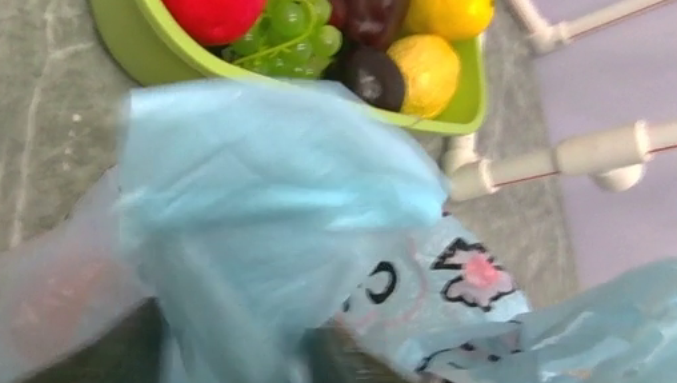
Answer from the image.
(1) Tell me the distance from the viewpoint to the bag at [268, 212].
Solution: 0.118 m
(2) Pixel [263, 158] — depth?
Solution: 0.114 m
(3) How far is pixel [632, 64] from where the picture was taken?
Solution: 0.841 m
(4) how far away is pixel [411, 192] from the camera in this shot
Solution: 0.123 m
